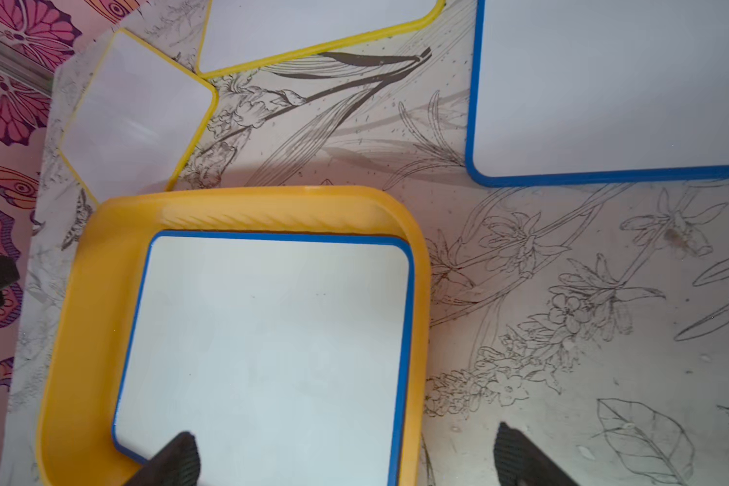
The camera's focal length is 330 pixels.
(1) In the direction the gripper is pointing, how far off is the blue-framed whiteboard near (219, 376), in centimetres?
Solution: 16.3 cm
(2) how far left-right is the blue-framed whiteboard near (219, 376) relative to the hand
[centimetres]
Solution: left by 11.8 cm
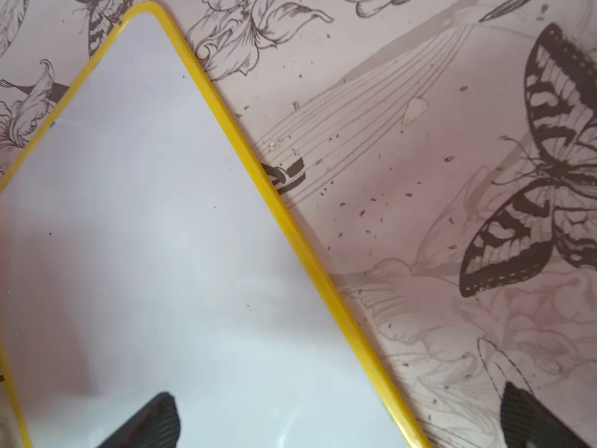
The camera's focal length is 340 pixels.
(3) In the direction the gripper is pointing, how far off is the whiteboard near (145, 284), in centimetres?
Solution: 8.1 cm
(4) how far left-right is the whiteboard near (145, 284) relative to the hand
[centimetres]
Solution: left by 10.3 cm
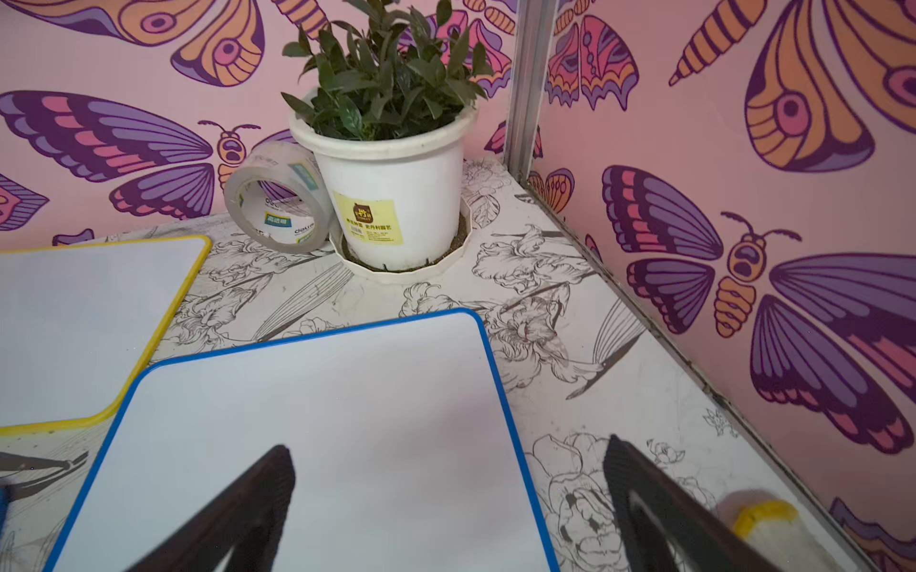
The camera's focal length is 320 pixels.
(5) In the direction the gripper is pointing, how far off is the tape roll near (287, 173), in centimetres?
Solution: 25.6 cm
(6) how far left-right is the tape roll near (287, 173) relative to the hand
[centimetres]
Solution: left by 15.8 cm
